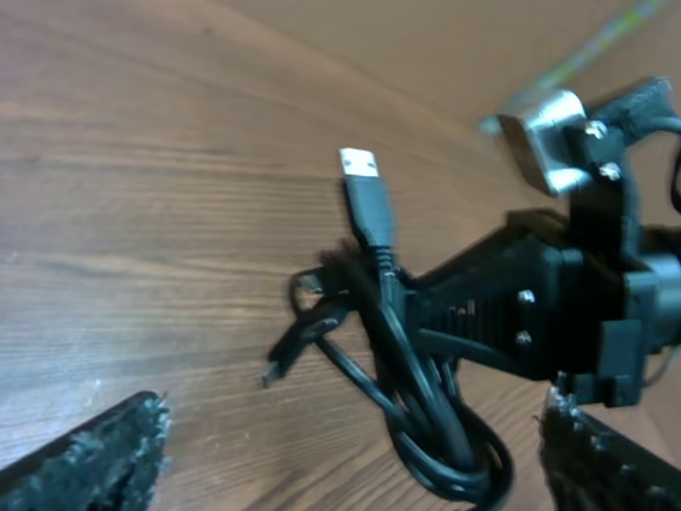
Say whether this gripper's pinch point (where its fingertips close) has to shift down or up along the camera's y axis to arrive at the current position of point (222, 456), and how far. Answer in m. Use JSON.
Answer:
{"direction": "down", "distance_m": 0.092}

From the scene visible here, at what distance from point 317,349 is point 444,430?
239 mm

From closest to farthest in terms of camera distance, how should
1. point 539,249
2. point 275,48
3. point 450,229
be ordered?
point 539,249 → point 275,48 → point 450,229

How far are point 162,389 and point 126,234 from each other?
11.1 centimetres

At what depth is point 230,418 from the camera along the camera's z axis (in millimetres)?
306

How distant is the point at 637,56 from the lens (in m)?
0.88

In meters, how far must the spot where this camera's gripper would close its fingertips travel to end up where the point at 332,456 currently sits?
0.27

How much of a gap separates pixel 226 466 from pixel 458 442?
187mm

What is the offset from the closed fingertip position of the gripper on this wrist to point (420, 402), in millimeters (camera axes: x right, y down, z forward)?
(24, 16, 59)

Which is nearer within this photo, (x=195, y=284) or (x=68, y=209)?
(x=68, y=209)

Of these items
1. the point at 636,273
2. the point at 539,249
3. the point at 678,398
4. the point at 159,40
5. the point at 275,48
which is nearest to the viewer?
the point at 636,273

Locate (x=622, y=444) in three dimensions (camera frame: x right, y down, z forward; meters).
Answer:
(0.044, 0.030, 0.070)

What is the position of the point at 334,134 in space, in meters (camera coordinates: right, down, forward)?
(-0.008, -0.155, 0.590)

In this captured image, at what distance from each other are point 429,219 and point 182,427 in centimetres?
44.8

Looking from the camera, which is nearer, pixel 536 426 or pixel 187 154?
pixel 187 154

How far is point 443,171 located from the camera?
0.77m

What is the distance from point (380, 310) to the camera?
0.16 metres

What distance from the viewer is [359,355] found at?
0.41 metres

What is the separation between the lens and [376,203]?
0.17m

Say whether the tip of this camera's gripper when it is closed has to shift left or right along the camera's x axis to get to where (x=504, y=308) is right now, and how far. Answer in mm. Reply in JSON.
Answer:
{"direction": "right", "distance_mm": 71}

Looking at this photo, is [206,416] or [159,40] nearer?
[206,416]

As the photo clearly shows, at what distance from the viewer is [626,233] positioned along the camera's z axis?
0.617 feet

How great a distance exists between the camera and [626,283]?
0.17 meters

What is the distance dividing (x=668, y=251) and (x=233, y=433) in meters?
0.27

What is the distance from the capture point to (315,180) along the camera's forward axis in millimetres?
507

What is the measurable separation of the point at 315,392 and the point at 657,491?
1.044ft

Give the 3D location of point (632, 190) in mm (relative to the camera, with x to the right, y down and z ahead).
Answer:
(122, -27, 186)
